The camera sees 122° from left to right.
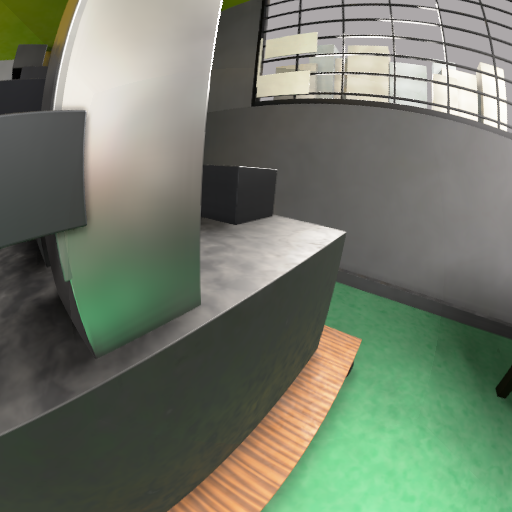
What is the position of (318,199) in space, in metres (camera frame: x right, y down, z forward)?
(0.481, -0.435, 1.768)

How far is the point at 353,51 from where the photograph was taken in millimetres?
1398

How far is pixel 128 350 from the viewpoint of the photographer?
7.46 inches

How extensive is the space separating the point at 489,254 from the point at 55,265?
2020 mm

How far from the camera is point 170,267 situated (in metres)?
0.224

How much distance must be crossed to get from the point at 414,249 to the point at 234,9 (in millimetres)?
2918

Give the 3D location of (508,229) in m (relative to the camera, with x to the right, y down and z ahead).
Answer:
(1.700, -0.178, 0.961)

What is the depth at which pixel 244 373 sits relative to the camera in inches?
14.36

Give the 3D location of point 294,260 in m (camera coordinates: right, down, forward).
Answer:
(0.071, 0.008, 0.439)

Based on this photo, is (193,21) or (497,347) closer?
(193,21)

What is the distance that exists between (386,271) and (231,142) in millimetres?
1754

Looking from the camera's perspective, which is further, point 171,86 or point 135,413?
point 135,413

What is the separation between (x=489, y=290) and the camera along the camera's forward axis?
112.0 centimetres

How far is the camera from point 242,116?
76.32 inches

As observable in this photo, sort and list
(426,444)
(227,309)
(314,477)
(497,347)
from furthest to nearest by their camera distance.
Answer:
(497,347), (426,444), (314,477), (227,309)

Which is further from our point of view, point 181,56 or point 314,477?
point 314,477

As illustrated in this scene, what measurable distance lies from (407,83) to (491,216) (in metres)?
1.181

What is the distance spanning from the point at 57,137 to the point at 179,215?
13.2cm

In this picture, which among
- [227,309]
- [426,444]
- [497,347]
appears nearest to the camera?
[227,309]

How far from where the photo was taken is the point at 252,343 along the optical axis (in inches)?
14.00

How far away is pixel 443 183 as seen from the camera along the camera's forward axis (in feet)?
3.930

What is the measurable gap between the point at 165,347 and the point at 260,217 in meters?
0.585

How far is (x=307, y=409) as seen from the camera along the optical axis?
0.603 metres
